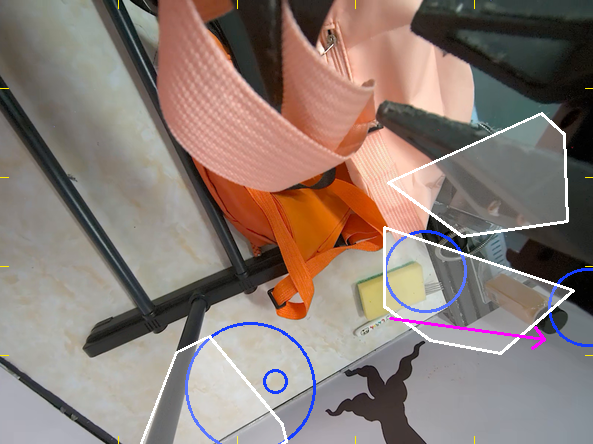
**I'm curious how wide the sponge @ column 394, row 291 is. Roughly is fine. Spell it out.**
eight centimetres

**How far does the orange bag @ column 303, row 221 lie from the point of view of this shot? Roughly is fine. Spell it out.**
thirty-four centimetres

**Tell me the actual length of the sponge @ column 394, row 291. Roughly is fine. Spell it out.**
twelve centimetres

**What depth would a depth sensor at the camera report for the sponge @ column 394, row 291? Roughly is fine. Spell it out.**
forty-five centimetres

